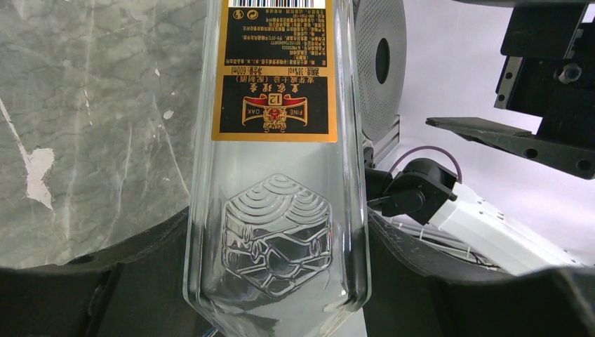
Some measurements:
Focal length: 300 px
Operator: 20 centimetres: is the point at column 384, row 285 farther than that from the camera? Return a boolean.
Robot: false
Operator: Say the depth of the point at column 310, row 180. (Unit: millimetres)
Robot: Somewhere near 108 millimetres.
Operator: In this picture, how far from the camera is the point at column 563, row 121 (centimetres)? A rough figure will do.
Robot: 23 centimetres.
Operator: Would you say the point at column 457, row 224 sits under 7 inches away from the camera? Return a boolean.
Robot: false
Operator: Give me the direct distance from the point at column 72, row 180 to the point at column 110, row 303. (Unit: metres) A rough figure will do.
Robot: Best guess: 0.14 metres.
